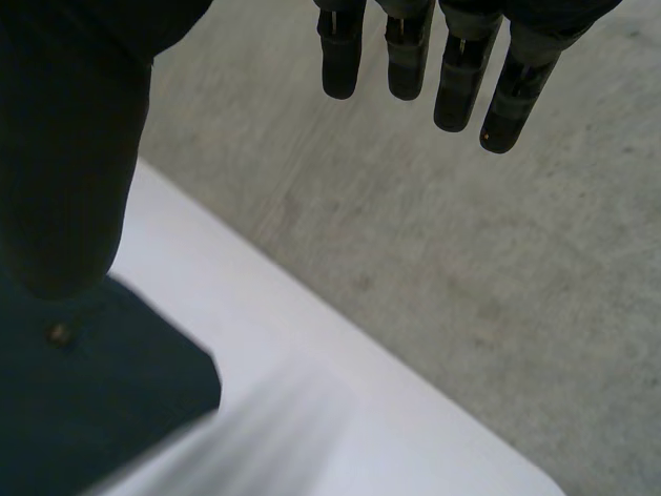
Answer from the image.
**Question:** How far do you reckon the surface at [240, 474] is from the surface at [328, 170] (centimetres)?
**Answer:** 46.5

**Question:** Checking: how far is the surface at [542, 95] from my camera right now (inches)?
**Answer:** 22.7

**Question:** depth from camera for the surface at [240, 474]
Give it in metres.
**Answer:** 0.358

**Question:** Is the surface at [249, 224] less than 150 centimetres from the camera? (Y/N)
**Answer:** Y

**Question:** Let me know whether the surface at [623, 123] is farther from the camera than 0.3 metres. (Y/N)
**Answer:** Y

